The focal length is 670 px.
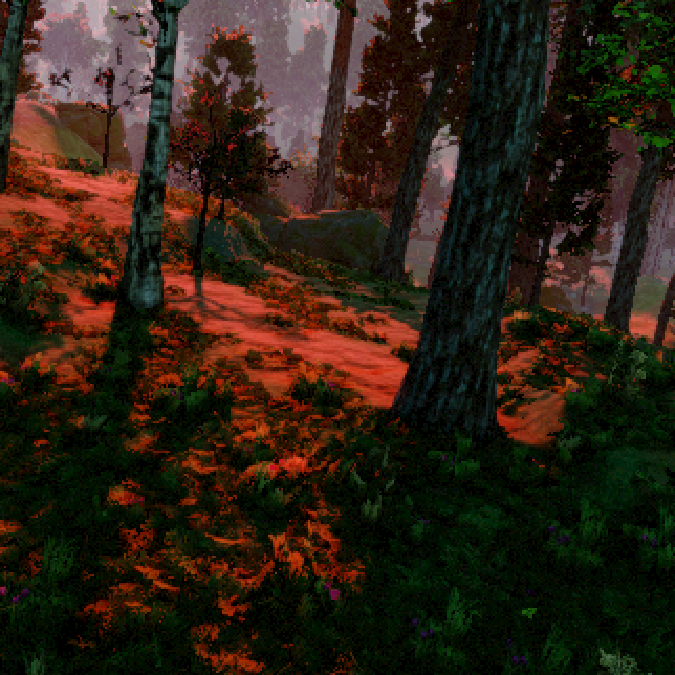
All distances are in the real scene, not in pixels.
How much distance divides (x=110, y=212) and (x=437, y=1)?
34518 mm

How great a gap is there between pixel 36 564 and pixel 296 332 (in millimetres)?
7122

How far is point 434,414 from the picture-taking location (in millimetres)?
8407

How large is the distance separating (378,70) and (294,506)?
4749 centimetres

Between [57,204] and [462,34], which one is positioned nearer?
[57,204]

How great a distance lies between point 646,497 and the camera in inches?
298

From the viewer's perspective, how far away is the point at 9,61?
50.3ft

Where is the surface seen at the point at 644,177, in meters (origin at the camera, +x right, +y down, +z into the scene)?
(12.81, -6.64, 25.89)

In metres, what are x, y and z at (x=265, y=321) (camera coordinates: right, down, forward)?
(-1.26, -0.37, 12.73)

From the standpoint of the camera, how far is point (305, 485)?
7.21 metres

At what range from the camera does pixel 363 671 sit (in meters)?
4.97

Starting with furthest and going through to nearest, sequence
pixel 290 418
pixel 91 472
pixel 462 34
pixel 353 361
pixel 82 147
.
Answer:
pixel 82 147 > pixel 462 34 > pixel 353 361 > pixel 290 418 > pixel 91 472

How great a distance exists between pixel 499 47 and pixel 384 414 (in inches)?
190

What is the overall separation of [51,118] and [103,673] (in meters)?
63.4

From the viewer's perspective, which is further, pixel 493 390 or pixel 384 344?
pixel 384 344

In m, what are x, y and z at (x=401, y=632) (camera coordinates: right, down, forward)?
(0.52, 2.14, 5.40)

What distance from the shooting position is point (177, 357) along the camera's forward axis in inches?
386

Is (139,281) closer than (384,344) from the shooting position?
Yes

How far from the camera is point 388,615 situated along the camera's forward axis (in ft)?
18.4

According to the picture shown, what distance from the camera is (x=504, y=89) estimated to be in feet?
23.8

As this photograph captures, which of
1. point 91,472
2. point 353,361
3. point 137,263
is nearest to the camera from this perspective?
point 91,472

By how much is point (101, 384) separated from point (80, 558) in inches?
145

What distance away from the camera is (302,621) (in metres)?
5.25
